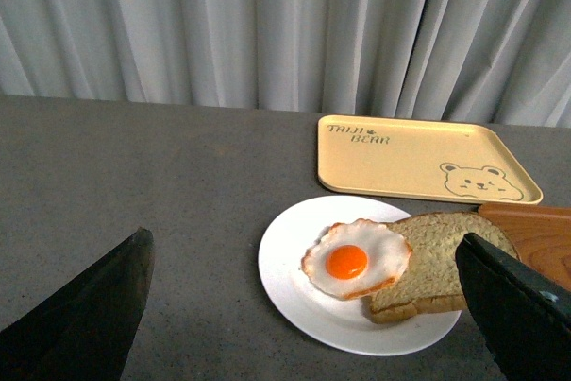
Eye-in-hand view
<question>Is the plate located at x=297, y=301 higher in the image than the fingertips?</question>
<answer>No.</answer>
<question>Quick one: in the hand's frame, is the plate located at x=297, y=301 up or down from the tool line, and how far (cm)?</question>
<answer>It's 21.7 cm down in the gripper's frame.</answer>
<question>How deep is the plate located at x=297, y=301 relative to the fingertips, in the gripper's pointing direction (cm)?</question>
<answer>Close to 16.2 cm.</answer>
